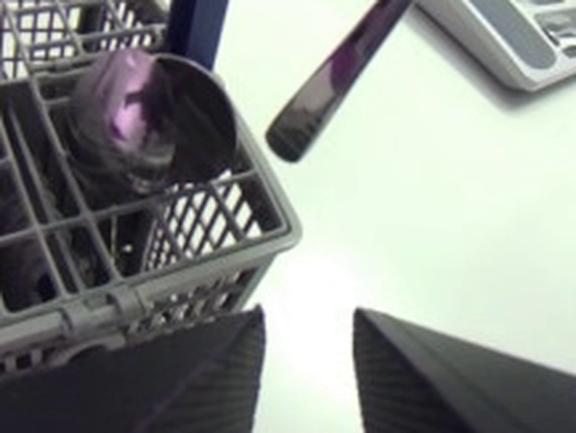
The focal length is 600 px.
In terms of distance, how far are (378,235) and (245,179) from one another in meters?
0.183

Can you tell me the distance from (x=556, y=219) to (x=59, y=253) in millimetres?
363

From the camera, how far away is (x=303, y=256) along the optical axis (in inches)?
12.09

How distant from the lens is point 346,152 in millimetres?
365

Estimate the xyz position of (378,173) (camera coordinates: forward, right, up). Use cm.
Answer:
(36.4, 5.5, 2.6)

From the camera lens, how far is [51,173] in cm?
14.4

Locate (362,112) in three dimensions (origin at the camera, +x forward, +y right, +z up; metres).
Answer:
(0.396, 0.050, 0.069)

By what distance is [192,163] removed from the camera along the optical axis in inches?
5.65

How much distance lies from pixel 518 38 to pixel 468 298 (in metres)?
0.313

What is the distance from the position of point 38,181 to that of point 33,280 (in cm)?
2.6

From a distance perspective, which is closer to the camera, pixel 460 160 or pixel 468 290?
pixel 468 290

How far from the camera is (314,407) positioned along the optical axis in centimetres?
25.7

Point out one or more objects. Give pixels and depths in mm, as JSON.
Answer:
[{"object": "spoon", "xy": [136, 115], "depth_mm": 135}]

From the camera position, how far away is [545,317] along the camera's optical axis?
1.110 feet

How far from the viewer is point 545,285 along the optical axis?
35.5 centimetres

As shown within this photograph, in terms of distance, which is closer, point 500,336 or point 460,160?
point 500,336

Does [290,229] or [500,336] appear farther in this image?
[500,336]

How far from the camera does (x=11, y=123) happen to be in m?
0.148
